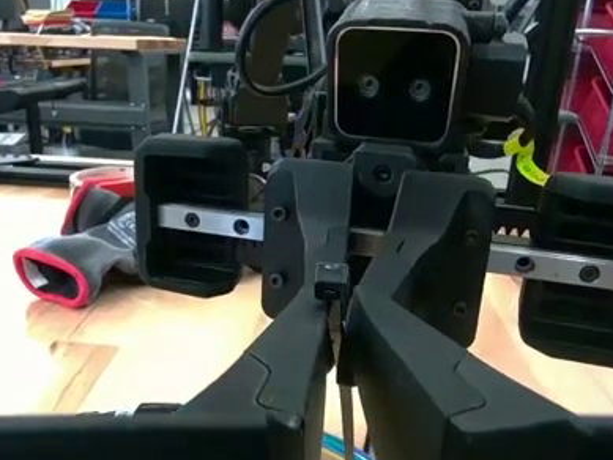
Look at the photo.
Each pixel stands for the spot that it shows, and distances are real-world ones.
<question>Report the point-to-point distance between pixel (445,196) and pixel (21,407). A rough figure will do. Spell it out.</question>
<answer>eleven inches</answer>
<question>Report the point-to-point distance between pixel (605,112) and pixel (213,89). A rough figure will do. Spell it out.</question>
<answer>eighty-three inches</answer>
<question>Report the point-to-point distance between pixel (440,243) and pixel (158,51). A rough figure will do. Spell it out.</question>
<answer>one hundred inches</answer>
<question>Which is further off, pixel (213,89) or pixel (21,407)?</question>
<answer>pixel (213,89)</answer>
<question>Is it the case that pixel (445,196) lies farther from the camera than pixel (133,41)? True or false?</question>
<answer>false</answer>
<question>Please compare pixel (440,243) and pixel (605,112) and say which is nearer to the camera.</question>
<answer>pixel (440,243)</answer>
